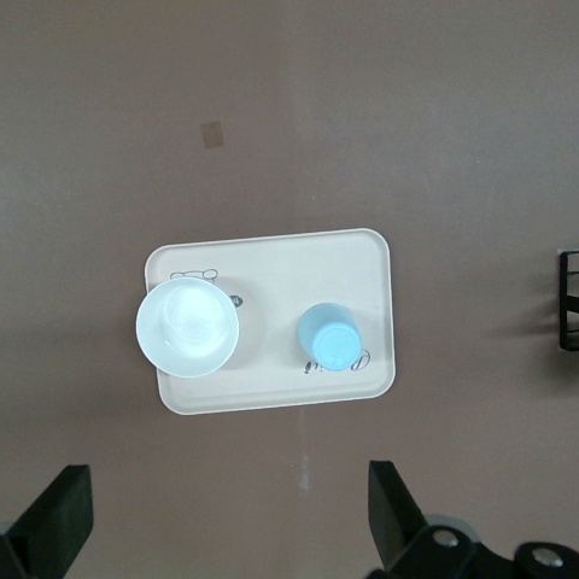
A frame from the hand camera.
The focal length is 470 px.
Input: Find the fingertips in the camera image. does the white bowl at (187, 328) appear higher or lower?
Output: Higher.
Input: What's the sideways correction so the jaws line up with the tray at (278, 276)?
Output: Right 1.2 inches.
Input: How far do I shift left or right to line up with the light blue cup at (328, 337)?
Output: Right 3.3 inches.
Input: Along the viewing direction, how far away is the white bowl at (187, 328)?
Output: 23.0 inches.
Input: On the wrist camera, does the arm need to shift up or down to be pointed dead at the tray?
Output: Up.
